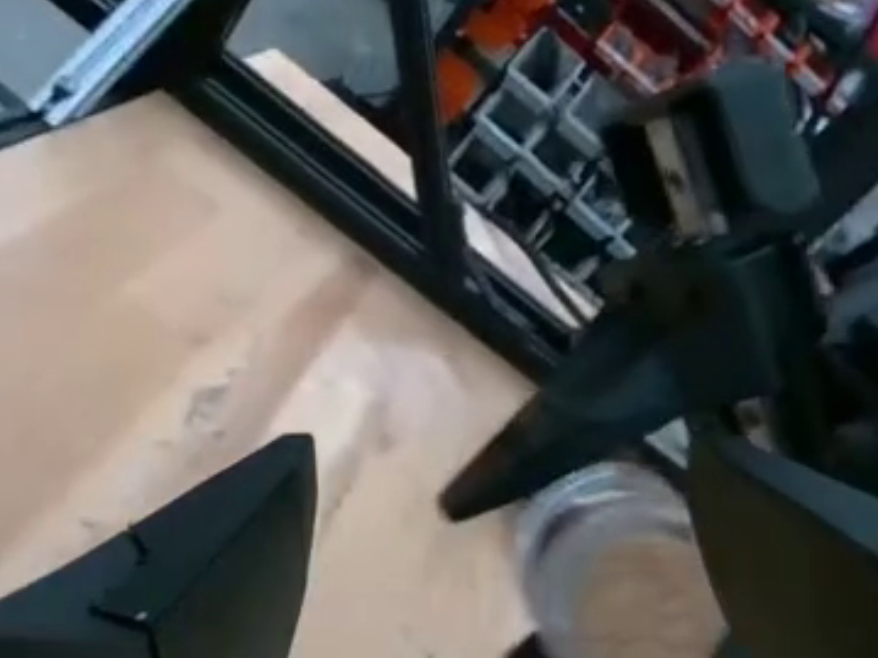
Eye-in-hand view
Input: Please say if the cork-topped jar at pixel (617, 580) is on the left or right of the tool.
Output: I'd say right.
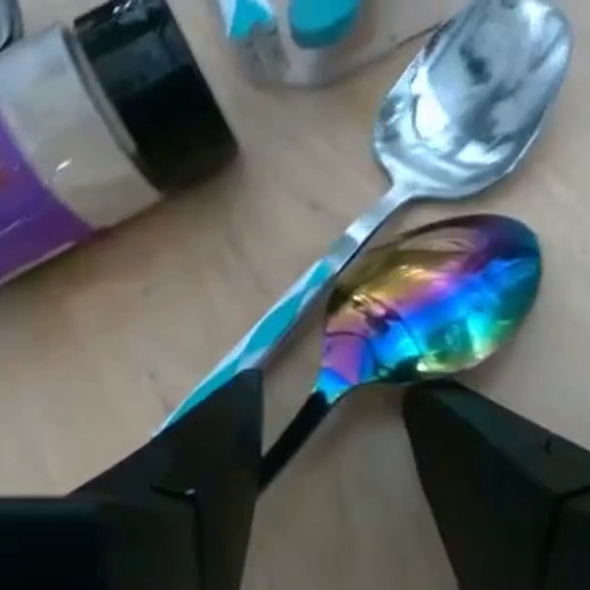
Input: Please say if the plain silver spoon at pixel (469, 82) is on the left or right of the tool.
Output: I'd say right.
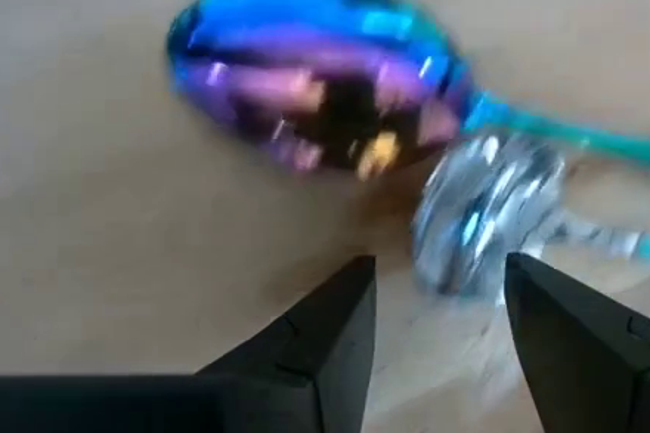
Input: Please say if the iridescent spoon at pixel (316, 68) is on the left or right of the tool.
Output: I'd say left.
